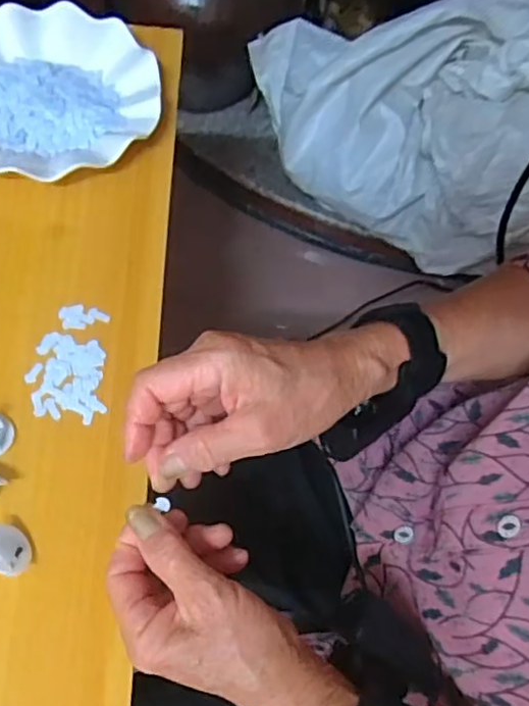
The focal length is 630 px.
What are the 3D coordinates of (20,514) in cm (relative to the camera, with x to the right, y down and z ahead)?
(-15.4, 10.3, 36.8)

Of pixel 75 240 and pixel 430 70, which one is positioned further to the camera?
pixel 430 70

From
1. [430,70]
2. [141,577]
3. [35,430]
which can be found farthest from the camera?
[430,70]

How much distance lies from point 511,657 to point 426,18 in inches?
34.06

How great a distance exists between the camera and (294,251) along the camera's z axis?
1180mm

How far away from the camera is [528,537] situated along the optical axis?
33.9 cm

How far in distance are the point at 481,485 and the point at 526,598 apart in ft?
0.216

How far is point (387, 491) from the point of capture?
0.437 m

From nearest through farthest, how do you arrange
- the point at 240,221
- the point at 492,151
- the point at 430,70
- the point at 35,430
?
1. the point at 35,430
2. the point at 492,151
3. the point at 430,70
4. the point at 240,221

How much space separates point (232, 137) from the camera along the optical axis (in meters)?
1.174

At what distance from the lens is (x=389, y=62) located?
3.240ft

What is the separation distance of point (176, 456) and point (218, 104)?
3.281ft

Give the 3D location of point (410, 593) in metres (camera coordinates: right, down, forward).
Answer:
(0.094, 0.160, 0.405)

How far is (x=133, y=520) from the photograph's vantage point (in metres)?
0.318

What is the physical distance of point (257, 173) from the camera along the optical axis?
1.163 meters

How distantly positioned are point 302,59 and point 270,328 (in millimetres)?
387

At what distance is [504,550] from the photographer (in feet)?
1.147

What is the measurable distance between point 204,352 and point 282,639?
0.149 metres

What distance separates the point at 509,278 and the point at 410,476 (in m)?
0.139

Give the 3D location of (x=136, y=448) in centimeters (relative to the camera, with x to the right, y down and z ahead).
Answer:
(-7.1, 5.4, 32.9)

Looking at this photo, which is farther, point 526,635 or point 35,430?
point 35,430

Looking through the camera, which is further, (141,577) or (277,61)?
(277,61)

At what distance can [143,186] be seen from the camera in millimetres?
519
